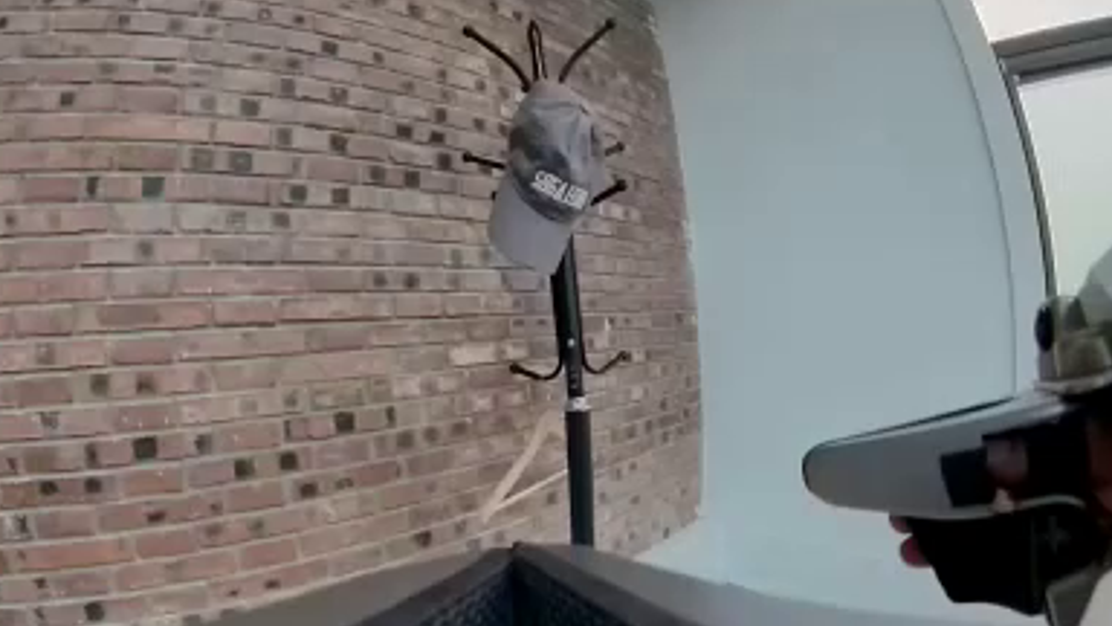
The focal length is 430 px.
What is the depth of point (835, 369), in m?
1.268
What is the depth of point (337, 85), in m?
0.879
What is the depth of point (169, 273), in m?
0.682
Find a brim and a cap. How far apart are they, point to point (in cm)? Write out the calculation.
Brim: at (522, 236), depth ≈ 61.4 cm
Cap: at (554, 178), depth ≈ 57.4 cm
Gap across the image ≈ 8.4 cm
Depth gap = 61.4 - 57.4 = 4.0 cm
Distance = sqrt(gap across the image^2 + depth gap^2) = sqrt(8.4^2 + 4.0^2) = 9.3 cm
